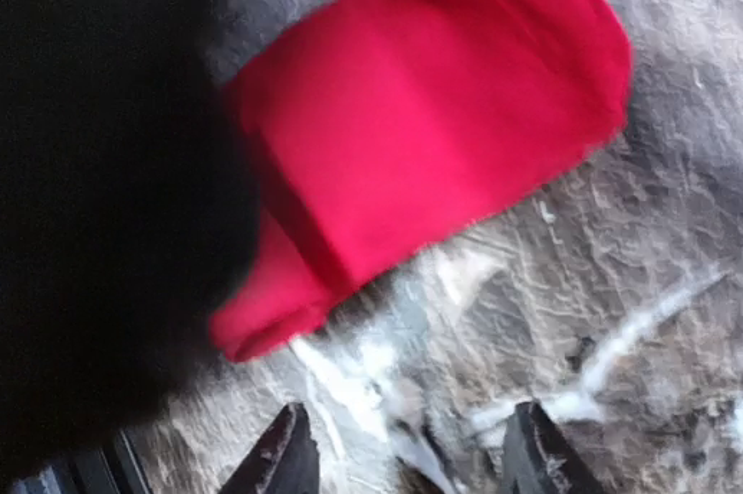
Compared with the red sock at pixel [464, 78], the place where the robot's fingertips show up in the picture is lower.
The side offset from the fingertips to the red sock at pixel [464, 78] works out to 0.5 inches right.
